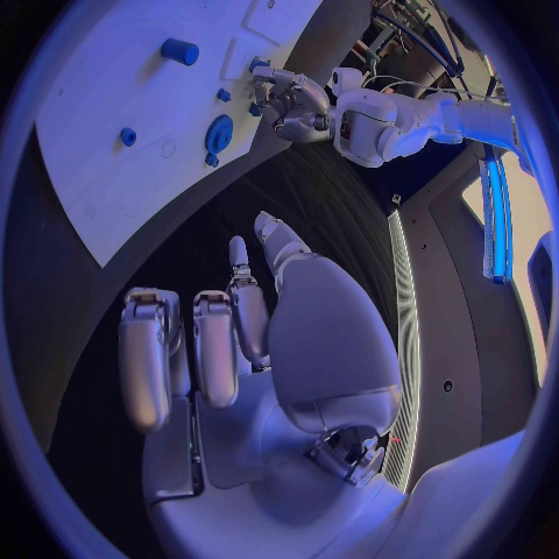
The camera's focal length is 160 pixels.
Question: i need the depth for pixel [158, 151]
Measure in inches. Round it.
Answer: I'd estimate 6 inches.

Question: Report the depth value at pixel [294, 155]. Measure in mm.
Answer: Somewhere near 1098 millimeters.

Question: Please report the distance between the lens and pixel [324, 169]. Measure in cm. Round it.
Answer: 135 centimeters or so.

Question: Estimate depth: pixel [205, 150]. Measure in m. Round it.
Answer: 0.23 meters.

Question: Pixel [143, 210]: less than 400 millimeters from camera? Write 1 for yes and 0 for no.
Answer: 1

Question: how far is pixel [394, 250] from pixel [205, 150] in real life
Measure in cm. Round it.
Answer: ~237 centimeters

